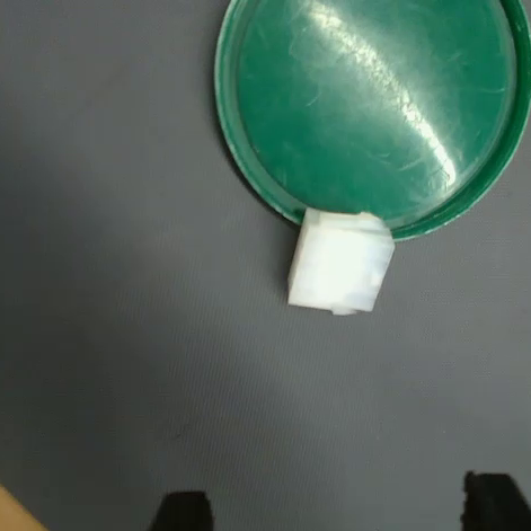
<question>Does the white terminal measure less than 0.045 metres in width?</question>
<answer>Yes</answer>
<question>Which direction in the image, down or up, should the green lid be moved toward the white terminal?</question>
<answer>down</answer>
